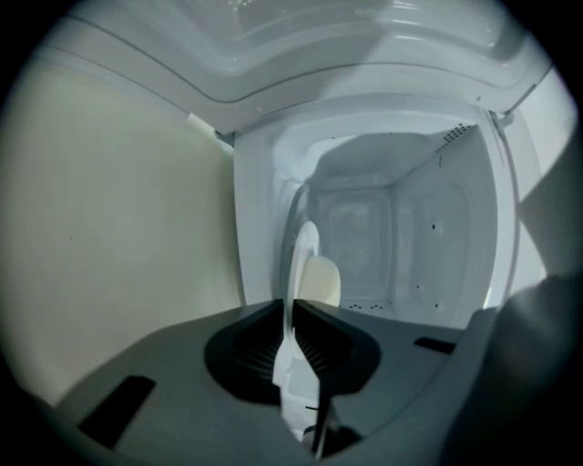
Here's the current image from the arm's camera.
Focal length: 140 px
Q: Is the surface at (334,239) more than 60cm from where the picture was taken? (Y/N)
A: N
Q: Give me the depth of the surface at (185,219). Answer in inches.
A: 4.1in
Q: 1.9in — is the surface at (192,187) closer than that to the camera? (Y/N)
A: N
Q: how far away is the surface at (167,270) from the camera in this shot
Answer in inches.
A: 3.4in
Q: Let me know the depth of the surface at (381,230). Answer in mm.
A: 271mm
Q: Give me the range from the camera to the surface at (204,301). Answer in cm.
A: 11.4cm
